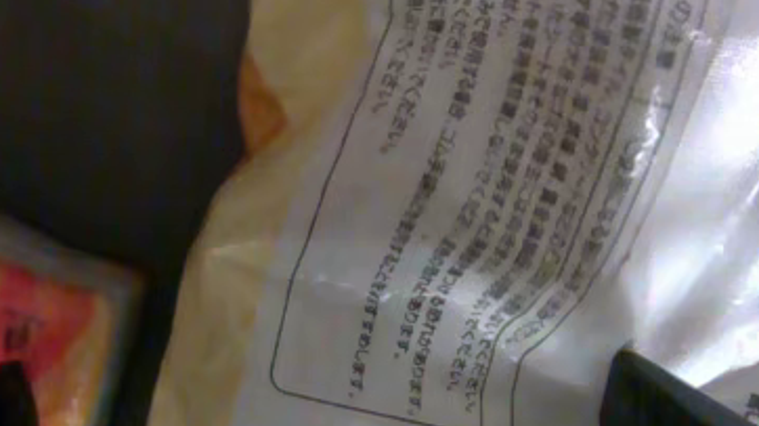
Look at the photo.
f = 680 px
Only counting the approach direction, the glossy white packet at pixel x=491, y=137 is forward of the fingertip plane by 13 millimetres.
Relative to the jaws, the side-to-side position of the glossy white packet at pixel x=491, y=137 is 24 millimetres to the right.
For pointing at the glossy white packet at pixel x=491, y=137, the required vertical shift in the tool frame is up.
